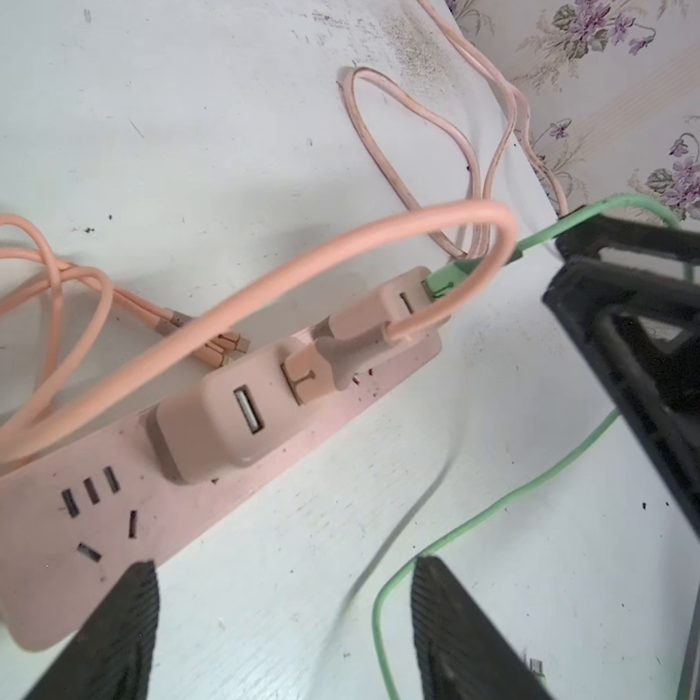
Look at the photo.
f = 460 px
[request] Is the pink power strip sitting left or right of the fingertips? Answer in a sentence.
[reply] That's left.
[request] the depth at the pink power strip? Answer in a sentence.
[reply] It's 5.4in away.
